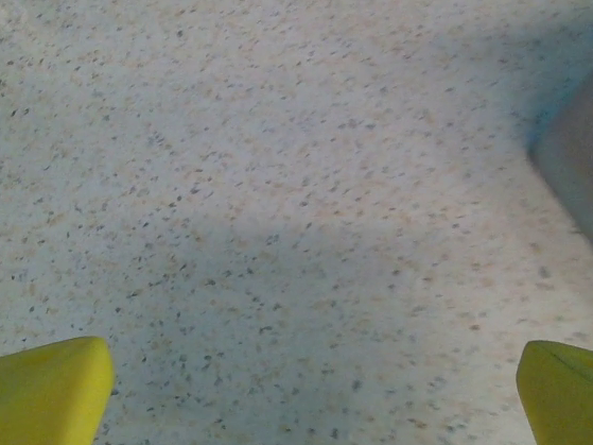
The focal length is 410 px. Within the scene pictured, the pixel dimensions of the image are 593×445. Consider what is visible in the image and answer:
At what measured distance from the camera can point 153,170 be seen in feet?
0.677

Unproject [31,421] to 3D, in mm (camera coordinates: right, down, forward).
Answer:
(-45, 34, 72)

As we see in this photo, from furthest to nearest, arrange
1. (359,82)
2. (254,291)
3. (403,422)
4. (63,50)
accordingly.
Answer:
1. (63,50)
2. (359,82)
3. (254,291)
4. (403,422)

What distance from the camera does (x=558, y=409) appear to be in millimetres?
79

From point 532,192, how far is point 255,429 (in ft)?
0.528

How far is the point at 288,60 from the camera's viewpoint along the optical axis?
0.234 meters

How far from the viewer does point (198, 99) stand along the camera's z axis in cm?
22.4

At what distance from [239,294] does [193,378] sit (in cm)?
3.7

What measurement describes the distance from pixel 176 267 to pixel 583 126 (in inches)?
7.09

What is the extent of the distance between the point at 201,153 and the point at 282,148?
41 mm

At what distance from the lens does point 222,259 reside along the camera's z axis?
18.5 cm

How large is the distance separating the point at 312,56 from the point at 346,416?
7.30 inches

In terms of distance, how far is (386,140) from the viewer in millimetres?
208

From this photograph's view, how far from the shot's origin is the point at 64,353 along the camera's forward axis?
8.3 cm

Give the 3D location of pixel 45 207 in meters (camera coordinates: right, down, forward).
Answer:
(-0.121, -0.007, 0.200)

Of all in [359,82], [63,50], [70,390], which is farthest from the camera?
[63,50]

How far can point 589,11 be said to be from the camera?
24.1 centimetres

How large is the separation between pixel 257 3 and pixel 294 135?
0.105m

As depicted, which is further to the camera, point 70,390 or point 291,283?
point 291,283

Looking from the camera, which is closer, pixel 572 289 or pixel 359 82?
pixel 572 289

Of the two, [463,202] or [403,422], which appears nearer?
[403,422]

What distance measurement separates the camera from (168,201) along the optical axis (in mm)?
198

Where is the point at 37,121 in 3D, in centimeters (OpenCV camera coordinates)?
(-14.0, -5.4, 22.3)
